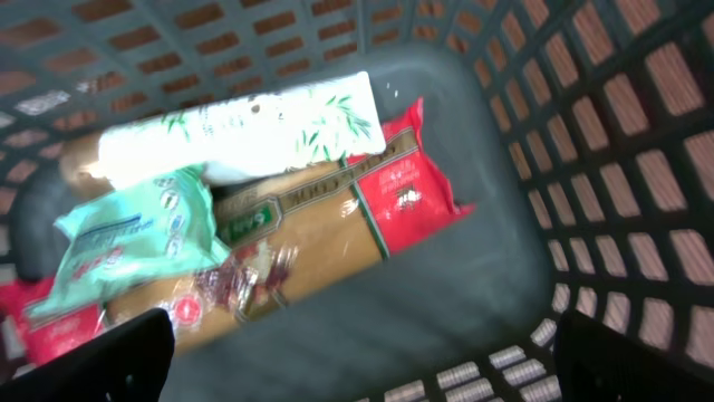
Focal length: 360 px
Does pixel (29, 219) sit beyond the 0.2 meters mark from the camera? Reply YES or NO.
YES
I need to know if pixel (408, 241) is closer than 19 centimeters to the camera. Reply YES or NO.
NO
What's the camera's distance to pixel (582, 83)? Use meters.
0.172
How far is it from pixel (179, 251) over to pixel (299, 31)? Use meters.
0.151
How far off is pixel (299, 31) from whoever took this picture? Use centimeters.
22.4
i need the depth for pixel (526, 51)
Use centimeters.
20.3
